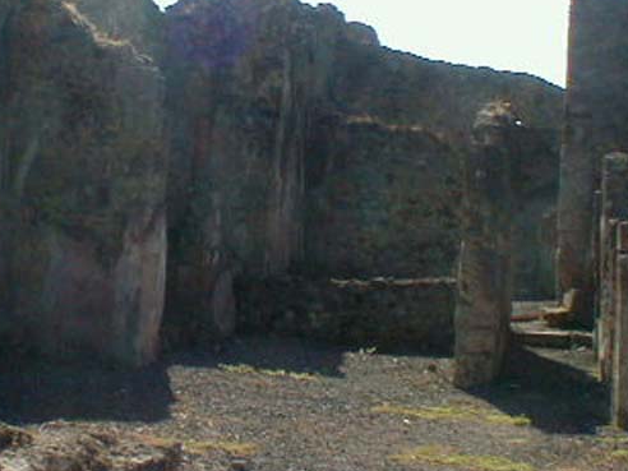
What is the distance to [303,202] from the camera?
21.7 meters

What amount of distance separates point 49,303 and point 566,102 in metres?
12.7

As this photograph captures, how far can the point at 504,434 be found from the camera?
12408mm

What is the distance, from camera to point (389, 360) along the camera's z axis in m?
16.5

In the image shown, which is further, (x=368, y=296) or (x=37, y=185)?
(x=368, y=296)

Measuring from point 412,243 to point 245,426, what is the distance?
10784mm

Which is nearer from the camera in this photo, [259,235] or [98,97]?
[98,97]

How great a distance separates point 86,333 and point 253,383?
1760 millimetres

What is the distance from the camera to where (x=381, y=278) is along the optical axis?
66.5ft

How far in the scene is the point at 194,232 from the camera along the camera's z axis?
17423 mm

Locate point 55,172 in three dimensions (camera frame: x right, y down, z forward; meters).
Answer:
(-2.56, -0.62, 13.61)

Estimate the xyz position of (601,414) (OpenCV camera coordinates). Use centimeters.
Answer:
(273, 170, 1364)

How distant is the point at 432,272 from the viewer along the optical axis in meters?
22.1

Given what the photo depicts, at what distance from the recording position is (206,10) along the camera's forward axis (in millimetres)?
19652

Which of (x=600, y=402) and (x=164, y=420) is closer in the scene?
(x=164, y=420)

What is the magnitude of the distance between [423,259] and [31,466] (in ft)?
56.0

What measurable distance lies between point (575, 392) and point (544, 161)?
14716mm

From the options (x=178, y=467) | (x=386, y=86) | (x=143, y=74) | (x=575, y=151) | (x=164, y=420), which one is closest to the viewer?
(x=178, y=467)

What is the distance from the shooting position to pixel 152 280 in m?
14.5

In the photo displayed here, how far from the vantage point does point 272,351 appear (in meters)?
16.3

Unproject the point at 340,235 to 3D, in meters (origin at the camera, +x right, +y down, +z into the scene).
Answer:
(0.41, 0.00, 22.11)

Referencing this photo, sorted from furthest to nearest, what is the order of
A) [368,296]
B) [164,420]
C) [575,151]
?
[575,151] > [368,296] > [164,420]

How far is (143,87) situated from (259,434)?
4.29m
